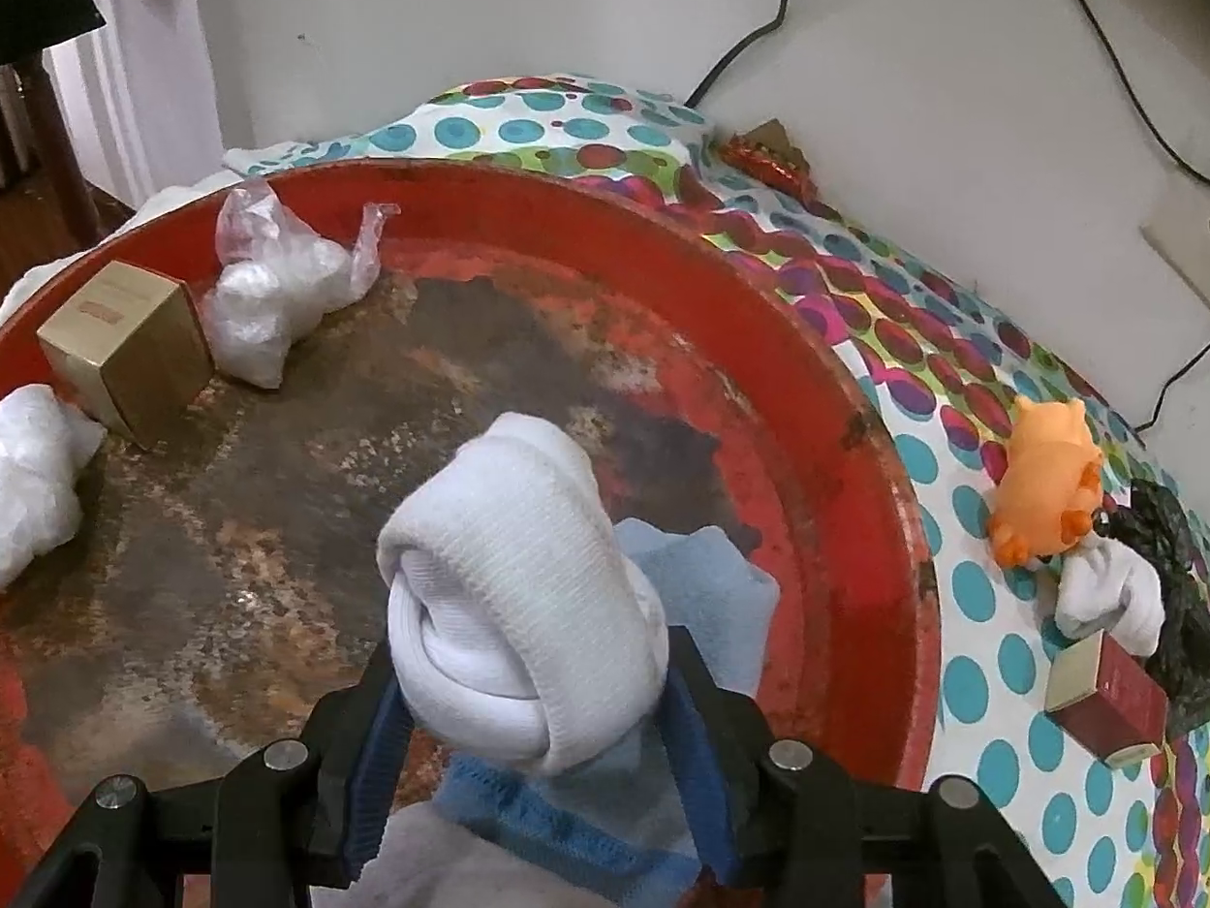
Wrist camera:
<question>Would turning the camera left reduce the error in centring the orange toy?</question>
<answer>no</answer>
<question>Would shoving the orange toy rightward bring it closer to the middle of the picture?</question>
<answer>no</answer>
